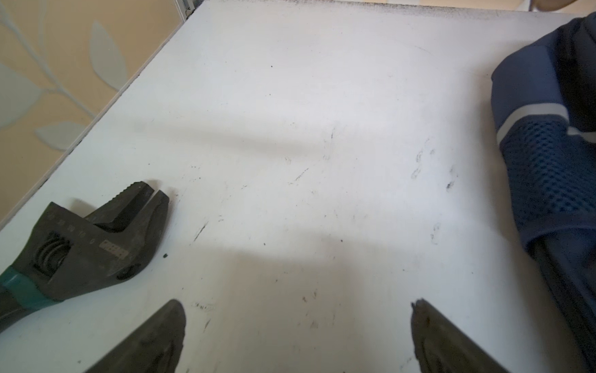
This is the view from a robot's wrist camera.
Looking at this photo, what's the depth of the spot at pixel (464, 14)? (Unit: inches)
12.7 inches

Out of the spot at pixel (540, 327) and the spot at pixel (393, 31), which is closer in?
the spot at pixel (540, 327)

Quick one: depth of the spot at pixel (32, 221)? (Unit: inches)
6.7 inches

Camera-to-spot at pixel (102, 120) range? (Unit: inches)
9.4 inches

Check: the spot at pixel (383, 252) nearer than 10 inches to camera? Reply YES or NO.
YES

Check: the spot at pixel (366, 29) nearer than 19 inches to camera? Reply YES or NO.
YES

